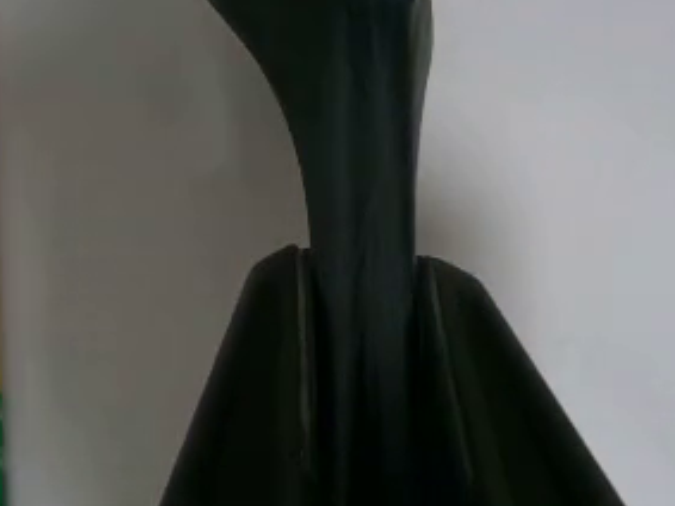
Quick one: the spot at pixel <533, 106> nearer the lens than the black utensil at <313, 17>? No
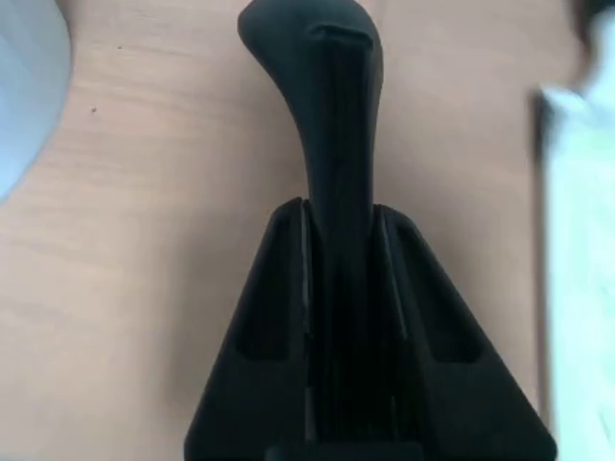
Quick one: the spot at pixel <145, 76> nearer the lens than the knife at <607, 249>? No
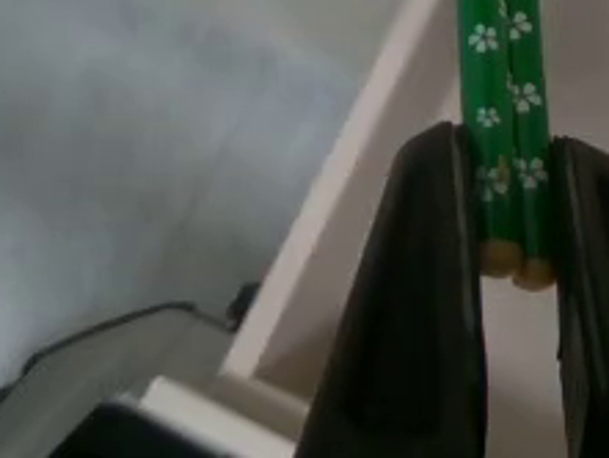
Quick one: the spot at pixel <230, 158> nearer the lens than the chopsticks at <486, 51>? No
